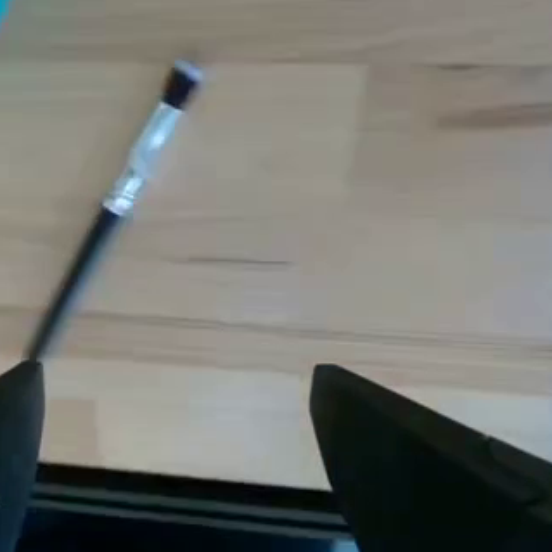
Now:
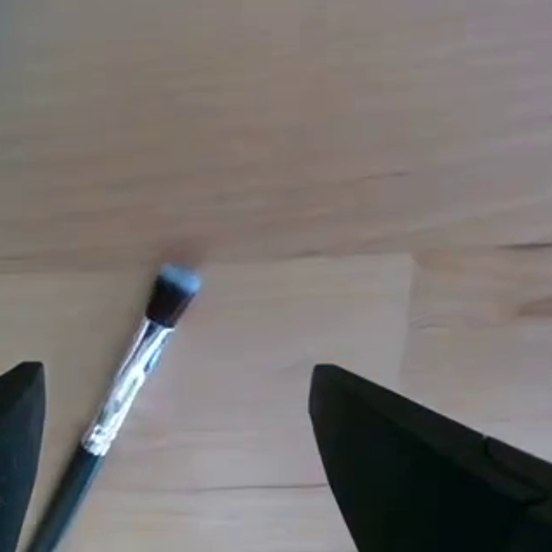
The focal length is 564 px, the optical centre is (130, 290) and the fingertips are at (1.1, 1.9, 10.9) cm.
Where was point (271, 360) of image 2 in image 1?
[254, 149]
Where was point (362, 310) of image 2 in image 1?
[325, 113]
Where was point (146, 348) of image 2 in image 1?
[159, 127]
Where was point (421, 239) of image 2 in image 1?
[377, 53]
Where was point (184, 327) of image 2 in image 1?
[191, 112]
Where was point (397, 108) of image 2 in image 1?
out of view
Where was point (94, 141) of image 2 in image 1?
out of view
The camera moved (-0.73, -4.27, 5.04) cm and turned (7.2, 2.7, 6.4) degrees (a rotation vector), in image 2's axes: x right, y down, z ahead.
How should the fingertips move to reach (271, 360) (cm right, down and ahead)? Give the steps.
Same point in image 1: (254, 149)
Lens distortion: small
Without the rotation = (254, 149) rotated by (-7.2, -2.7, -6.4) degrees = (212, 212)
Disparity in y = 212 - 360 = -148 px
Pixels from centre = 212 - 290 = -78 px
Depth = (focal length × move down - pixels from centre × move ahead) / disparity = (564 × (-4.27) - (-78) × 5.04) / (-148) = (-2408.28 - (-393.12)) / (-148) = -2015.16 / (-148) = 13.6 cm
Right of the camera = (x - centre x) × depth / focal length = (271 - 130) × 13.6 / 564 = 3.4 cm
Down from the camera = (y - centre y) × depth / focal length = (360 - 290) × 13.6 / 564 = 1.7 cm
Offset = (right, down, depth) - fingertips = (3.4, 1.7, 13.6) - (1.1, 1.9, 10.9) = (2.3, -0.2, 2.7) cm
If I closed now, would that point be between the fingertips? no
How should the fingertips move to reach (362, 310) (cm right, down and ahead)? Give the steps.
Same point in image 1: (325, 113)
Lens distortion: small
Without the rotation = (325, 113) rotated by (-7.2, -2.7, -6.4) degrees = (274, 172)
Disparity in y = 172 - 310 = -138 px
Pixels from centre = 172 - 290 = -118 px
Depth = (focal length × move down - pixels from centre × move ahead) / disparity = (564 × (-4.27) - (-118) × 5.04) / (-138) = (-2408.28 - (-594.72)) / (-138) = -1813.56 / (-138) = 13.1 cm
Right of the camera = (x - centre x) × depth / focal length = (362 - 130) × 13.1 / 564 = 5.4 cm
Down from the camera = (y - centre y) × depth / focal length = (310 - 290) × 13.1 / 564 = 0.5 cm
Offset = (right, down, depth) - fingertips = (5.4, 0.5, 13.1) - (1.1, 1.9, 10.9) = (4.3, -1.4, 2.2) cm
If I closed now, would that point be between the fingertips? no
